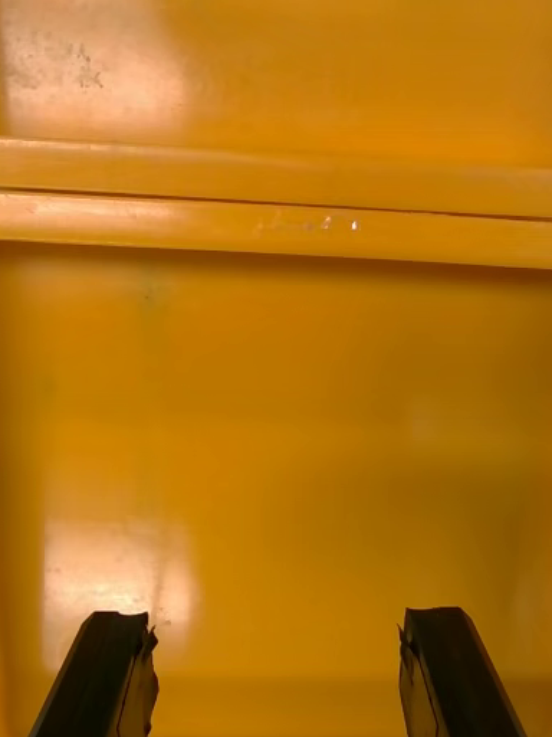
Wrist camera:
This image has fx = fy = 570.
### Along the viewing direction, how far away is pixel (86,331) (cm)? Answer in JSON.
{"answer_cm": 25.0}

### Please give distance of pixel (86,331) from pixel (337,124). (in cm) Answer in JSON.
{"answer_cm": 13.9}

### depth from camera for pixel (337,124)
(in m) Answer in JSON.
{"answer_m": 0.230}

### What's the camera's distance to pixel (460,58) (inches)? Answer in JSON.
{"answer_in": 8.8}

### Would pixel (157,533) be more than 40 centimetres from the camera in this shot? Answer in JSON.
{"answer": false}

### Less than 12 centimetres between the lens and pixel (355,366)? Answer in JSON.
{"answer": false}

